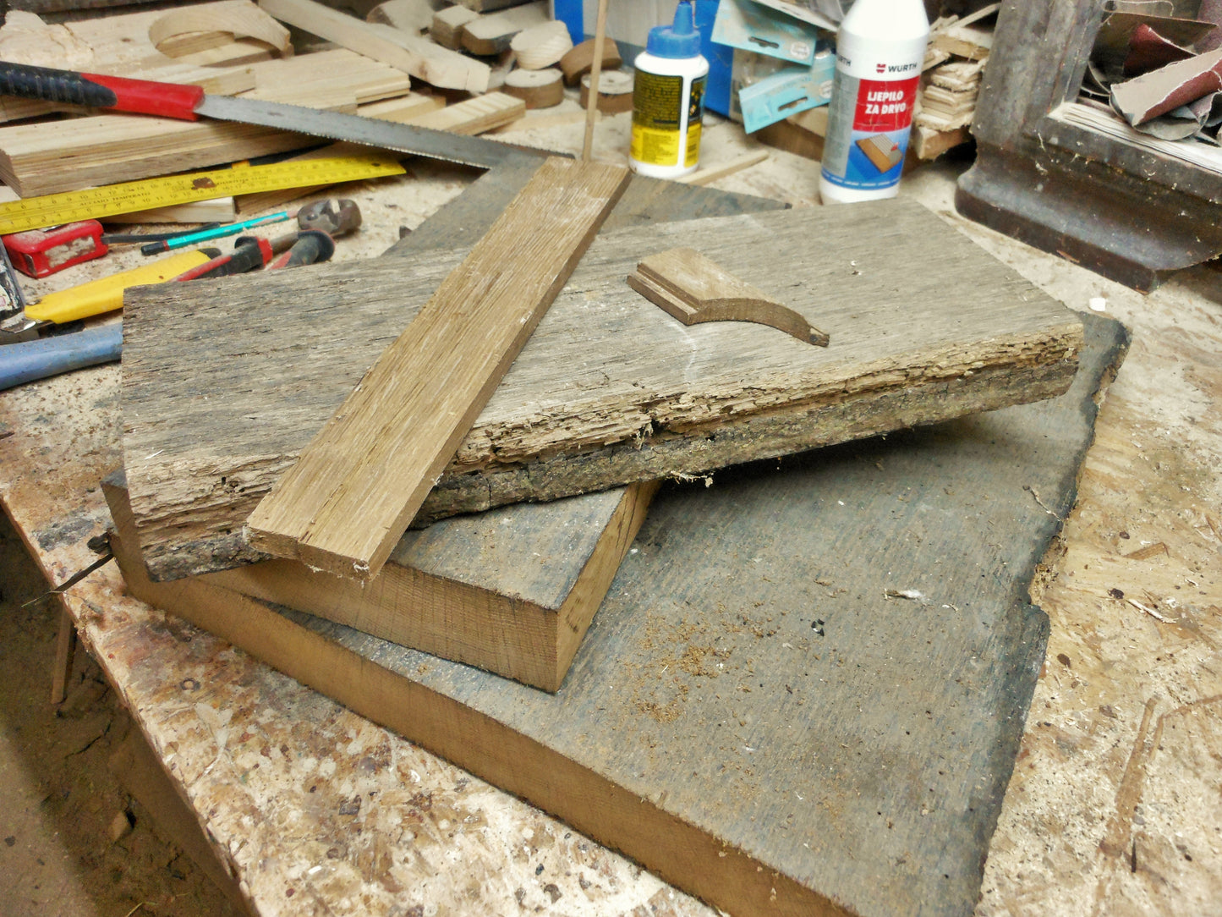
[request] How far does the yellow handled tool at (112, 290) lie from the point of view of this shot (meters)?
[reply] approximately 0.723 m
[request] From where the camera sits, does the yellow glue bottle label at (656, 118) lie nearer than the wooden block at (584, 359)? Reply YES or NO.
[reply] NO
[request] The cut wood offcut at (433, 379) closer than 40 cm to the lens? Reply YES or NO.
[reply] NO
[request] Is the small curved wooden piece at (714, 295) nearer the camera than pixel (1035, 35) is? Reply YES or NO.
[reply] YES
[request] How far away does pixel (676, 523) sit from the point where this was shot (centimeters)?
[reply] approximately 56.6 cm
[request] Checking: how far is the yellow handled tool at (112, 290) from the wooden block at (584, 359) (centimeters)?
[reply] approximately 37.7 cm
